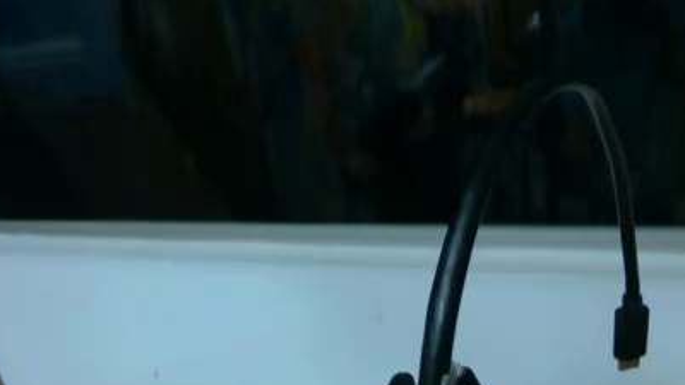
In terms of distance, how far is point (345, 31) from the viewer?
630mm

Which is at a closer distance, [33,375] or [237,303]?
[237,303]

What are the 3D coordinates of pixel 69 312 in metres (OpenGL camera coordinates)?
(-0.380, -0.170, -0.830)

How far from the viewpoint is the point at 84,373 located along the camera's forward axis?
2.870 ft

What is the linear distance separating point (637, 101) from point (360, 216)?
0.344 m

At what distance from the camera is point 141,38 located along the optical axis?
757 millimetres

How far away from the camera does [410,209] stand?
0.665 meters

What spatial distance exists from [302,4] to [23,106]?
19.80 inches

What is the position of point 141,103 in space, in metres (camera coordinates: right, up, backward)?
(-0.265, 0.118, -0.793)

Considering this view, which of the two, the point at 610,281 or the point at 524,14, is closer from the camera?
the point at 610,281

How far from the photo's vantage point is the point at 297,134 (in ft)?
2.298

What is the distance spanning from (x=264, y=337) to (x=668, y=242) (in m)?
0.462

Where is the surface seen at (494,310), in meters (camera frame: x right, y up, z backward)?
(0.151, -0.117, -0.533)

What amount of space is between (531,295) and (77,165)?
0.700m

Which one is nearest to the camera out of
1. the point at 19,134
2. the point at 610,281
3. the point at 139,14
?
the point at 610,281

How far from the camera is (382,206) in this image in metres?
0.680

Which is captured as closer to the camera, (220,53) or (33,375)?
(220,53)

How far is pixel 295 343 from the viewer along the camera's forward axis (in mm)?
661

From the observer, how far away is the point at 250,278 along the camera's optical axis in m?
0.657

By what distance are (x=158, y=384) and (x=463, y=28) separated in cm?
62.8

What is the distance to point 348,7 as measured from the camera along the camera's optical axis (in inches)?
24.40

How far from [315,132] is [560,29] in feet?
1.001

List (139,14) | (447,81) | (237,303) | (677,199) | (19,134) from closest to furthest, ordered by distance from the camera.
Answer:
(677,199), (447,81), (237,303), (139,14), (19,134)
